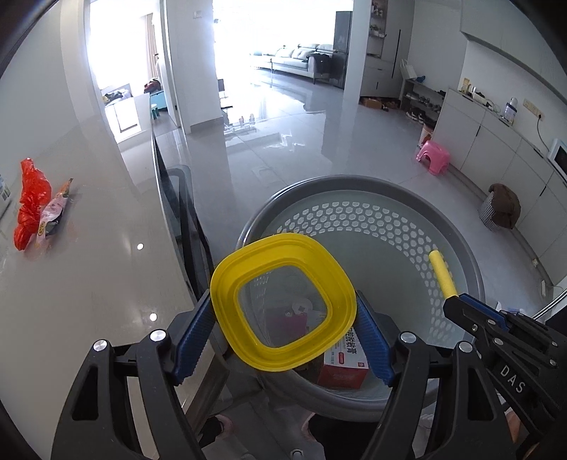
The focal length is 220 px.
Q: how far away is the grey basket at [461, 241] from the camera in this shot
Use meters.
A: Its depth is about 0.194 m.
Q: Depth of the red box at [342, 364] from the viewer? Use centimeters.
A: 20.4 cm from the camera.
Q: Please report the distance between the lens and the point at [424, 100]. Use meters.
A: 2.499 m.
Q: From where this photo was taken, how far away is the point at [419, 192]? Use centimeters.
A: Maybe 144.6 cm.
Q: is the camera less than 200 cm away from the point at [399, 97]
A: Nope
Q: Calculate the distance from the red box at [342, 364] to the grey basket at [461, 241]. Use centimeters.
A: ~19.9 cm
